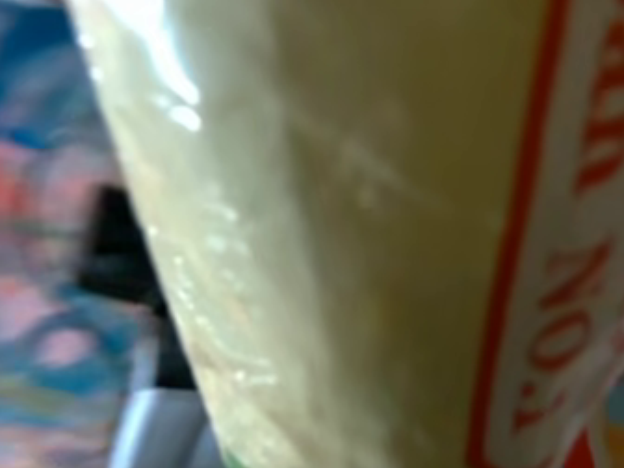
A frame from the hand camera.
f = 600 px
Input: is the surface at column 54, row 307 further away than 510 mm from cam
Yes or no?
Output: Yes.
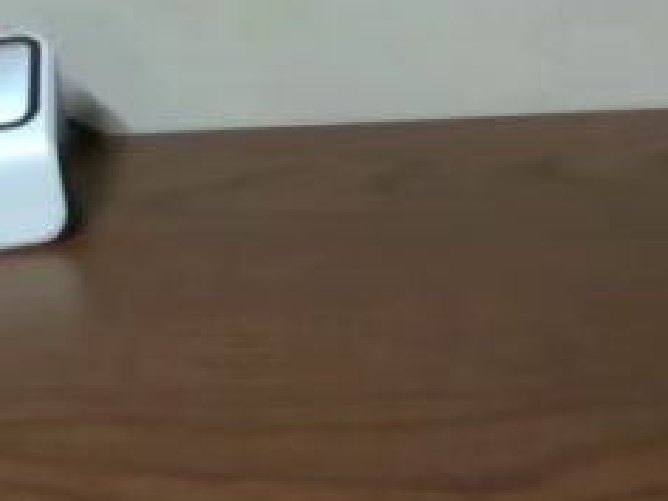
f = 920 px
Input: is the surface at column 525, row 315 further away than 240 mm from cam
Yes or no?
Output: Yes.
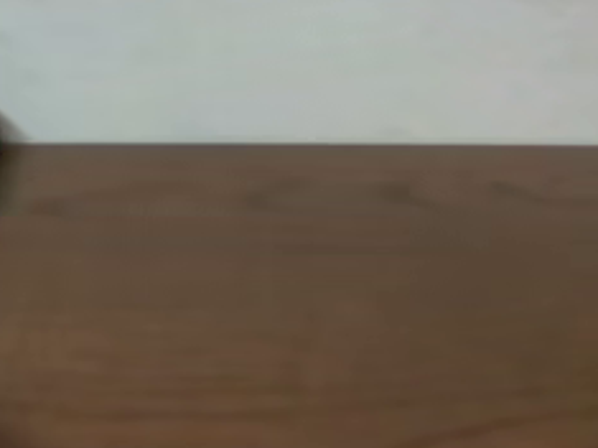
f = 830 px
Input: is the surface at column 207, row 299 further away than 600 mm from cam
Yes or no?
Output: No.
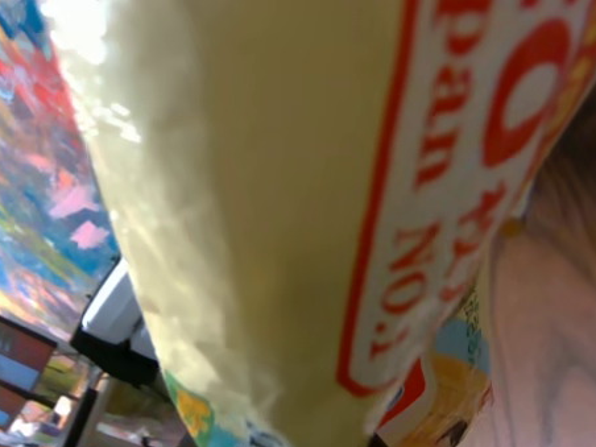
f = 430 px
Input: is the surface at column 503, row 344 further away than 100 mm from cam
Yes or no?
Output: Yes.
